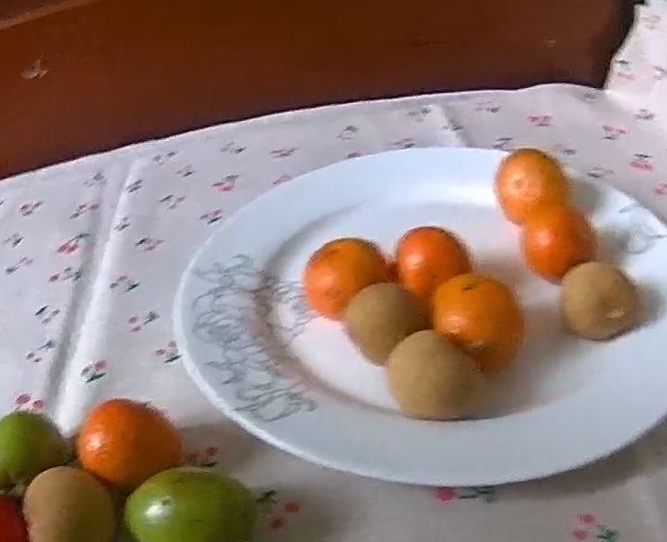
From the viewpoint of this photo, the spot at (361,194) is 33.6 centimetres away.
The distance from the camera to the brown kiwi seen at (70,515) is 18.3 centimetres.
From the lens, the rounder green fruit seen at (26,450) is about 20.2 centimetres away.
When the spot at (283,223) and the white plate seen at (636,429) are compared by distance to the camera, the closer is the white plate seen at (636,429).
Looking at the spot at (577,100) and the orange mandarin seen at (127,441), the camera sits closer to the orange mandarin seen at (127,441).
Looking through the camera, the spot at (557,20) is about 41.5 centimetres away.
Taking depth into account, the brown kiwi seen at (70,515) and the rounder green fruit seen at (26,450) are 3.2 centimetres apart.
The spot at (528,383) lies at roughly 22.9 centimetres from the camera.
